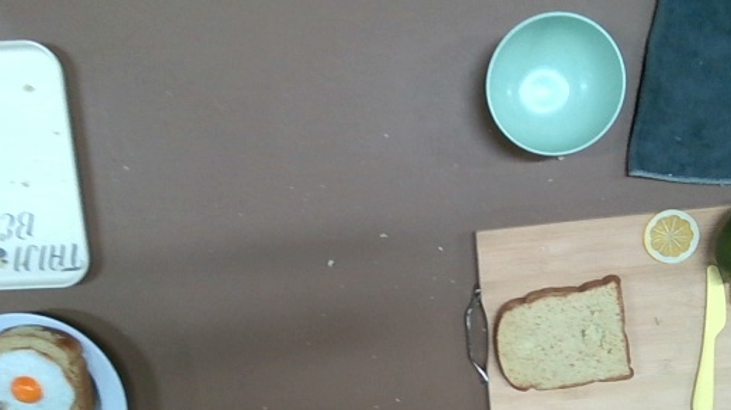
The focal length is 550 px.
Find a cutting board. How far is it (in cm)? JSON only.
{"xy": [561, 254], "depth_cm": 58.6}
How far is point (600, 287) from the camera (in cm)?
58.9
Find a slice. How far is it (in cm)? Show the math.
Location: (561, 339)
Endpoints: (496, 344), (623, 326)
Size in pixels = √((623 − 496)² + (344 − 326)²) = 128 px
Real size ≈ 14.1 cm
Distance = focal length × real size ÷ size in pixels = 550 × 14.1 ÷ 128 = 60.6 cm
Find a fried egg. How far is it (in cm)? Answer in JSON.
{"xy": [30, 385], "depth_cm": 58.2}
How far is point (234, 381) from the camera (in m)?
0.632
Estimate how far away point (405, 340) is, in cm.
61.7
